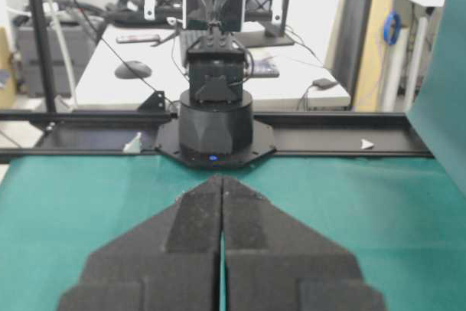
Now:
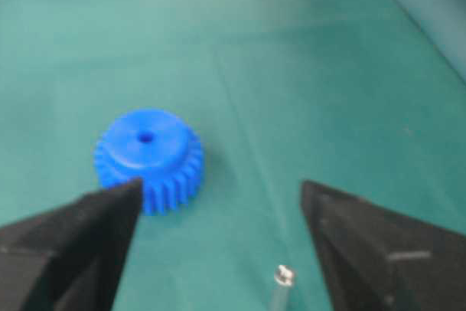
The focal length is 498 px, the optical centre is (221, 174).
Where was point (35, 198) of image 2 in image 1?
out of view
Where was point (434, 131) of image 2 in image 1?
out of view
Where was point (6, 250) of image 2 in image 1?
on the gripper
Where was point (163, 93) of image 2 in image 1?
hidden
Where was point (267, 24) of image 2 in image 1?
[380, 241]
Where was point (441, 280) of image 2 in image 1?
on the gripper
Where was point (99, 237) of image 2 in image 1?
on the gripper
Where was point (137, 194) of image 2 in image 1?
on the gripper
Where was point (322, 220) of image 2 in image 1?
on the gripper
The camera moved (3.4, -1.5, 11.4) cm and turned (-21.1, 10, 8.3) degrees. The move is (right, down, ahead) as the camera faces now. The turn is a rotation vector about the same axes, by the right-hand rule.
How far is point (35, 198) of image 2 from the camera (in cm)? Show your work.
Same point in image 1: out of view, so can't triangulate
Depth ≈ 37.6 cm
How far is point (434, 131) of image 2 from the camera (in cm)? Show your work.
Same point in image 1: out of view, so can't triangulate
Depth ≈ 43.1 cm
